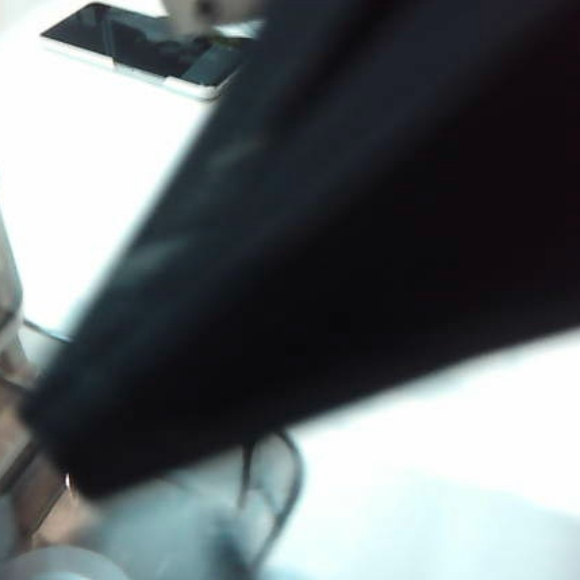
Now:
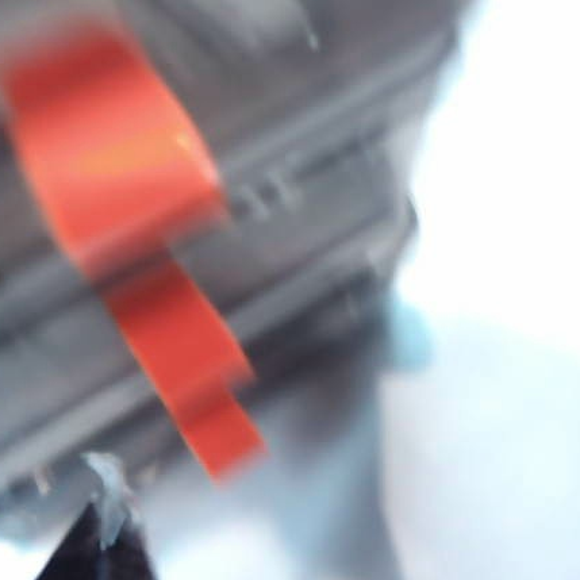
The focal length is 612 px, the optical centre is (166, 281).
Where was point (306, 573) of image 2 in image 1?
out of view
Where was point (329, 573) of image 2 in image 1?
out of view
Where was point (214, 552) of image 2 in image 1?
out of view
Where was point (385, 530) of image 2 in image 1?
out of view
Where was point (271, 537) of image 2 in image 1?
out of view
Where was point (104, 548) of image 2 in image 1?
on the gripper
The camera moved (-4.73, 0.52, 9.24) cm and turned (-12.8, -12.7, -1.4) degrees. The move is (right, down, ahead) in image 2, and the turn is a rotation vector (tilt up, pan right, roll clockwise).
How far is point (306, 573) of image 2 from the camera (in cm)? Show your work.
Same point in image 1: out of view, so can't triangulate
Depth by eye ≈ 15.1 cm
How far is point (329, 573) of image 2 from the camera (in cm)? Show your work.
Same point in image 1: out of view, so can't triangulate
Depth by eye ≈ 15.0 cm
